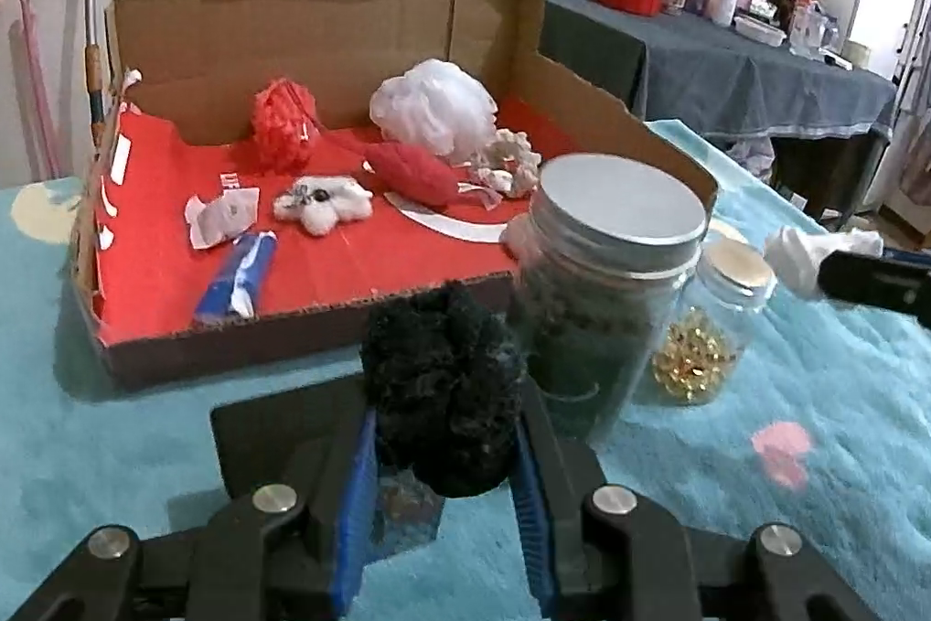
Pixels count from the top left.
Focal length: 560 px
Point to the open cardboard box, then give the depth in centimeters.
x=294, y=38, 41.5cm
Width across the black fluffy ball, please.
2.9cm.
Can you see a red soft ball? Reply YES or NO.
YES.
